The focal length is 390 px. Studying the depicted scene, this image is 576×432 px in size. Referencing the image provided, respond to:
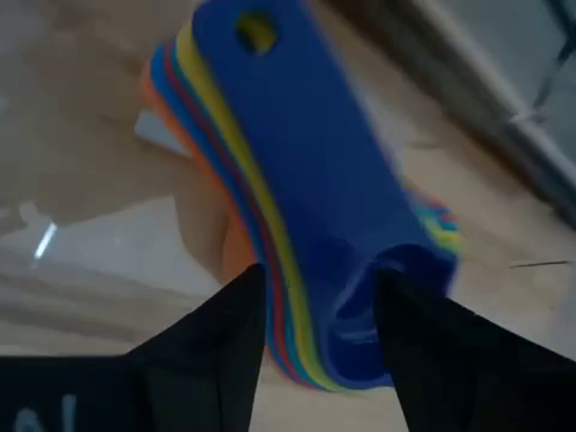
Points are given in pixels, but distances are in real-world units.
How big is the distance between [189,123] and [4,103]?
0.216 feet

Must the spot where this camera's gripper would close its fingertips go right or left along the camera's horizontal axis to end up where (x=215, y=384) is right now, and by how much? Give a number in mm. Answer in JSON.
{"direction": "left", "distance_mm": 21}

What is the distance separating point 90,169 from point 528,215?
0.285 m

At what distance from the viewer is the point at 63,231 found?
0.142 metres

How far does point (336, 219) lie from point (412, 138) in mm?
122

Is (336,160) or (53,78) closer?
(336,160)

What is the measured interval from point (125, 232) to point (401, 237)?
0.345ft

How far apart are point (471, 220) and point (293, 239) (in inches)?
7.32

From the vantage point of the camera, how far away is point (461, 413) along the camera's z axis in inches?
2.51

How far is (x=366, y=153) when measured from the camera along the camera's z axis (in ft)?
0.353

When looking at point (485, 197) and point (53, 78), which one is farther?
point (485, 197)

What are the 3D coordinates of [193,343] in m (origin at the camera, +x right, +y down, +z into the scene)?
(-0.015, 0.021, 0.062)

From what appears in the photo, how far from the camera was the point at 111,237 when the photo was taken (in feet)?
0.493

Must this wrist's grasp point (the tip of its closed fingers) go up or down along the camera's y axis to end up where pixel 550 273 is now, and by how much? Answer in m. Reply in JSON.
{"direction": "down", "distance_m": 0.028}

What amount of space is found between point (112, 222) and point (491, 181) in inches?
8.84

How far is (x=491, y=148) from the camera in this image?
0.240 meters

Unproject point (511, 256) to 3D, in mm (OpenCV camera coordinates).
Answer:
(166, 30, 285)

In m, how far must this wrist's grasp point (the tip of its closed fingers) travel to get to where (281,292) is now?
0.013

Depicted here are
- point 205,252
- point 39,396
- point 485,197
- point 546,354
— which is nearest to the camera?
point 39,396

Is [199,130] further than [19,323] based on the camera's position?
No

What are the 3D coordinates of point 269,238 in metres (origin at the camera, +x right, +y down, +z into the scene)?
(-0.005, 0.006, 0.108)

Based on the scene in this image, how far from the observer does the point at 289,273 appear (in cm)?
10.8

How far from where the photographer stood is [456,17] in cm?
19.6

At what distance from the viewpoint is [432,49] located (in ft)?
0.636

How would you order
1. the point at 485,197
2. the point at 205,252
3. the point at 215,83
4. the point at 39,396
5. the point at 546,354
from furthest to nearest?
the point at 485,197 > the point at 205,252 > the point at 215,83 > the point at 546,354 > the point at 39,396

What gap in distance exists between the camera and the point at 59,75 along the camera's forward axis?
129mm

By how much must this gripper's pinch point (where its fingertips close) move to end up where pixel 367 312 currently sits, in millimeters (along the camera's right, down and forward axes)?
(13, 9, 7)
